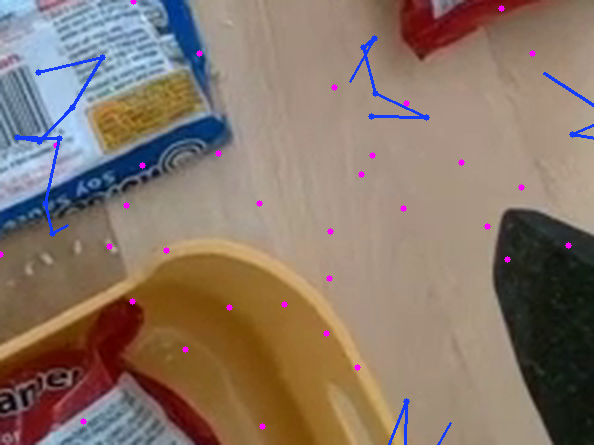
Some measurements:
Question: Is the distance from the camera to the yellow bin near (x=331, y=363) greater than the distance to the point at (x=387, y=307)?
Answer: No

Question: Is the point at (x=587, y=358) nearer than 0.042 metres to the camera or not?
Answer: No

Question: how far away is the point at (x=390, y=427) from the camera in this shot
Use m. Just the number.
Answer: 0.207

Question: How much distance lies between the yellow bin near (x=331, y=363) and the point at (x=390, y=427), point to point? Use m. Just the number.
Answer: 0.020

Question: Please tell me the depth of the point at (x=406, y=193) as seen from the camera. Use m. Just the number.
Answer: 0.297

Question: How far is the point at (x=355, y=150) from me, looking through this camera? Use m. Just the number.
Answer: 0.294

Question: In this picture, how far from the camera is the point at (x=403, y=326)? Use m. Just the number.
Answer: 0.293

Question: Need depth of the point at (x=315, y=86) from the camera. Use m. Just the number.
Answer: 0.293

